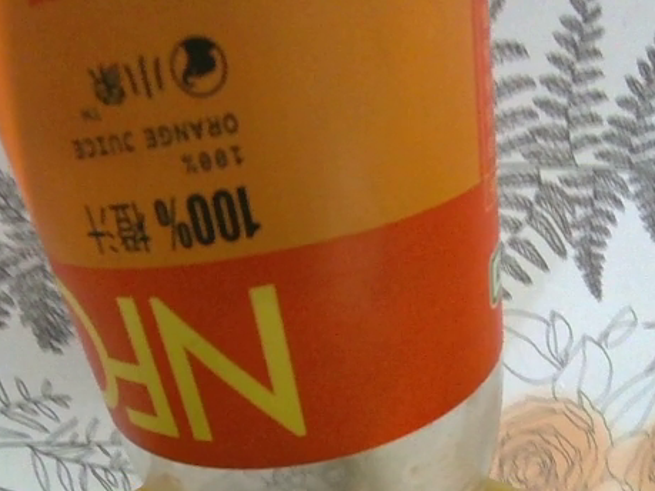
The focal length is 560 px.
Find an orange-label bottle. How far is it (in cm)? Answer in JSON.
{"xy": [251, 153], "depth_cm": 4.9}
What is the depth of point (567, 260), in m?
0.123
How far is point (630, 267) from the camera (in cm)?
12.6
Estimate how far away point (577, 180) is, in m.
0.118
